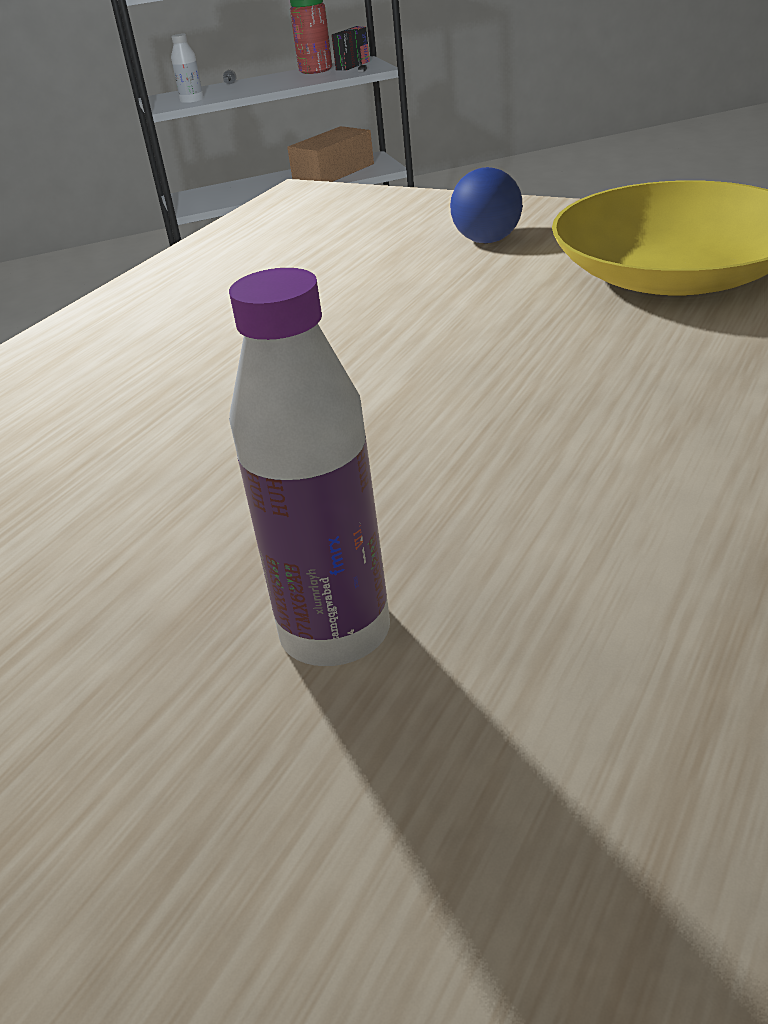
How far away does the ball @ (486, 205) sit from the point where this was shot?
719mm

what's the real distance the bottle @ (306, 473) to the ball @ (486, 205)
452mm

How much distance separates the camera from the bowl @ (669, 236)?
715mm

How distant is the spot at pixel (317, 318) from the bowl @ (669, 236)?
479mm

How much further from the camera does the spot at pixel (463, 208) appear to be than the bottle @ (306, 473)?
389mm

